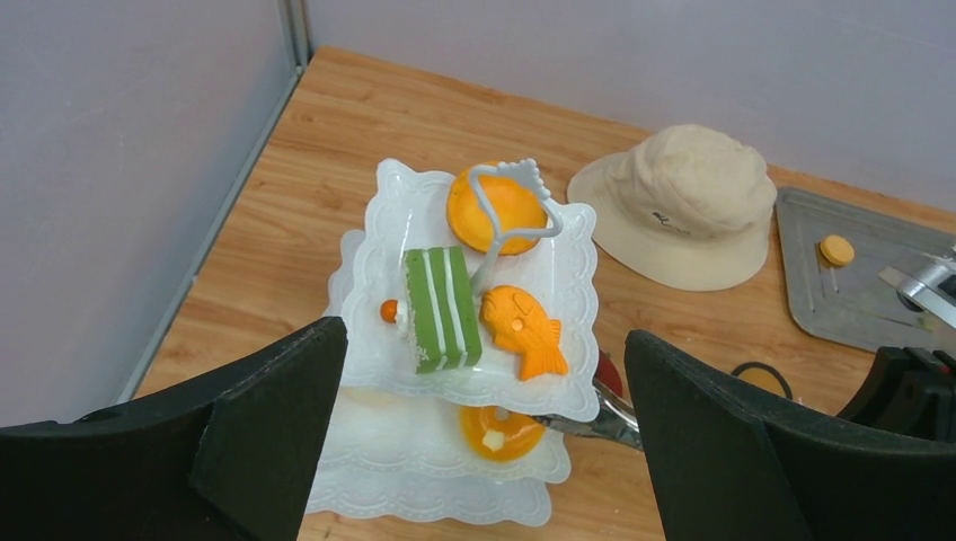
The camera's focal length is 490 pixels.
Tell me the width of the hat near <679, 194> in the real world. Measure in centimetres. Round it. About 22 cm
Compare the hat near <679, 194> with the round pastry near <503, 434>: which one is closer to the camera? The round pastry
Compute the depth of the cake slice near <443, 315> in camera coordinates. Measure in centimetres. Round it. About 25 cm
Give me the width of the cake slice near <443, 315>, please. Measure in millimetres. About 35 mm
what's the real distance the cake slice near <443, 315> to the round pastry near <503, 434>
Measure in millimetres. About 138 mm
